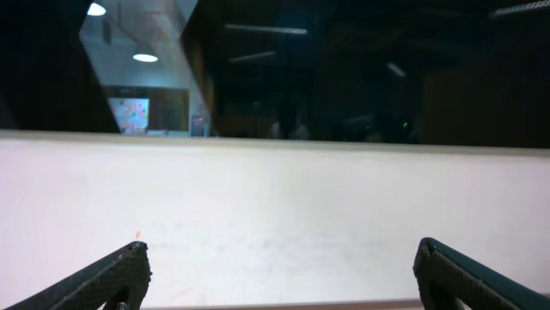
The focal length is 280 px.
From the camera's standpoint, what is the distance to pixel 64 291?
64 millimetres

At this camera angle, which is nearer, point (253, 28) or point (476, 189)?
point (253, 28)

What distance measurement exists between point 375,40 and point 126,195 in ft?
2.119

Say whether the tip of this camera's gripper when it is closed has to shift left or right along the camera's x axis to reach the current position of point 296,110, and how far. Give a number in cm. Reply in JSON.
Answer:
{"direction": "right", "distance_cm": 4.6}

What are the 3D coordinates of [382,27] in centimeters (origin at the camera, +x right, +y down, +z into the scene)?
(23.9, -28.7, 62.6)

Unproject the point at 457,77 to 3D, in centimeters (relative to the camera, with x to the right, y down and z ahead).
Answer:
(42.9, -18.6, 65.6)

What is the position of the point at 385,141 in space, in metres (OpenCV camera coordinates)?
(0.255, -0.033, 0.657)

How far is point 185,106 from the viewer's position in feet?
1.982

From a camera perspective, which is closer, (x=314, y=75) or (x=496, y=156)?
(x=314, y=75)

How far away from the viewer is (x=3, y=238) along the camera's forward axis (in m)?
0.583

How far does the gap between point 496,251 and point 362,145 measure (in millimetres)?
447

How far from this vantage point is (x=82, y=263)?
603mm

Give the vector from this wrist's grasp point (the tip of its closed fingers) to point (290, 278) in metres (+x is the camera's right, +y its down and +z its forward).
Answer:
(0.033, 0.252, 0.553)

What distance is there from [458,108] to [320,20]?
0.393 m

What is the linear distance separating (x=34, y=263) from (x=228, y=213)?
425 mm

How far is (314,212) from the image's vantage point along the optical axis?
2.093ft

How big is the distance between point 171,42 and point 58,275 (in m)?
0.559

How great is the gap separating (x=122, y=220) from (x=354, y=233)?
1.708 feet

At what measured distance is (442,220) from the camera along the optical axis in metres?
0.673

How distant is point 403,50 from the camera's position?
0.637m

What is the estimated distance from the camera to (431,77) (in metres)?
0.650

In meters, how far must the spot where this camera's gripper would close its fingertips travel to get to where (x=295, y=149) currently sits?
0.534

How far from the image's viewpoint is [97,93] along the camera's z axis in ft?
1.910

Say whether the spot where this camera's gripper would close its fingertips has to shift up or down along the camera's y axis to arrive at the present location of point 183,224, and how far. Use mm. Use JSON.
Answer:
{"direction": "down", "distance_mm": 117}

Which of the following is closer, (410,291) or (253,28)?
(253,28)
